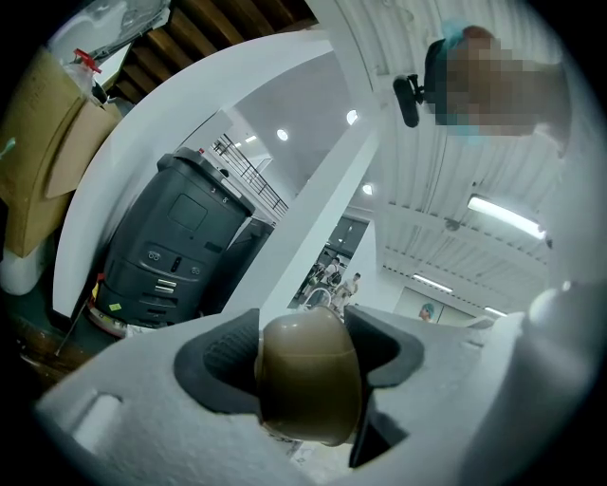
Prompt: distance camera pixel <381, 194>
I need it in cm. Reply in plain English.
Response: In camera coordinates, pixel <381, 194> has a depth of 211.8 cm.

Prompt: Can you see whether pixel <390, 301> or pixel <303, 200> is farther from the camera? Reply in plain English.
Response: Of pixel <390, 301> and pixel <303, 200>, the one sitting further away is pixel <390, 301>.

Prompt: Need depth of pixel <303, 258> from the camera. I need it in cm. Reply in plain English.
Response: Pixel <303, 258> has a depth from the camera of 75.2 cm.

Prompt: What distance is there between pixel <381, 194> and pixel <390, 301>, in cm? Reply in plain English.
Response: The 3D distance between pixel <381, 194> and pixel <390, 301> comes to 415.3 cm.

